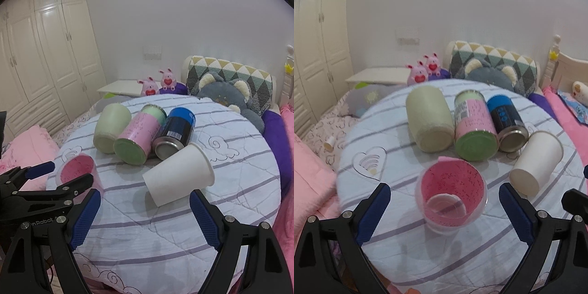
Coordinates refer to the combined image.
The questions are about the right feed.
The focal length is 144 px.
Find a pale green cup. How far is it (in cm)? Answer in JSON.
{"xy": [429, 122], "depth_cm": 20.0}
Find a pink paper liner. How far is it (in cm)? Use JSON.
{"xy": [451, 178], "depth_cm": 15.9}
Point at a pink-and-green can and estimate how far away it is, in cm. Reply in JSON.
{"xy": [474, 128], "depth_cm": 18.9}
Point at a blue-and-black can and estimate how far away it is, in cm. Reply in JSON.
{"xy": [508, 122], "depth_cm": 21.5}
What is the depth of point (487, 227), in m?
0.152
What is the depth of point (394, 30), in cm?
102.8
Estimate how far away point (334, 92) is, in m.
1.325
